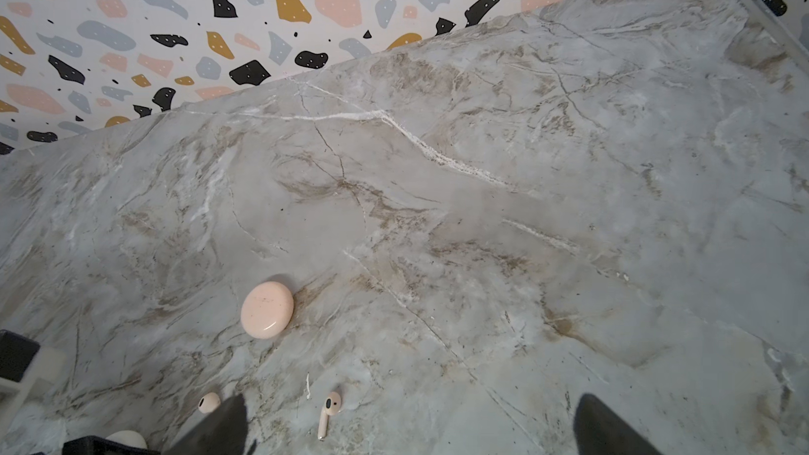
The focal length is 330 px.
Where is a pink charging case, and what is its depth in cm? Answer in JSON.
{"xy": [267, 309], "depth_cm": 30.5}
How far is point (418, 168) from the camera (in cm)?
36.1
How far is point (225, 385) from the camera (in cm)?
30.2
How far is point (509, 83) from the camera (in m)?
0.39
